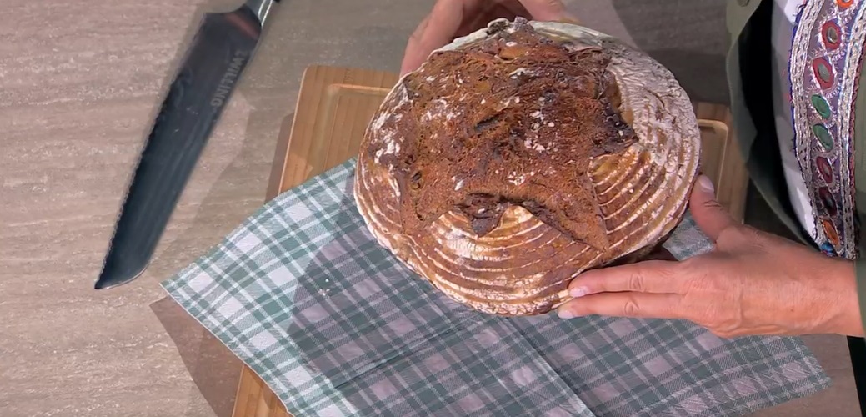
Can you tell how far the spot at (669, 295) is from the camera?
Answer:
Maybe 64.4 centimetres.
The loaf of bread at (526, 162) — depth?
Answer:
The loaf of bread at (526, 162) sits about 61.5 centimetres away.
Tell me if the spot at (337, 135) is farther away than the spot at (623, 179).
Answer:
yep
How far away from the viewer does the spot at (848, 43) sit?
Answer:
Somewhere near 60.0 centimetres.
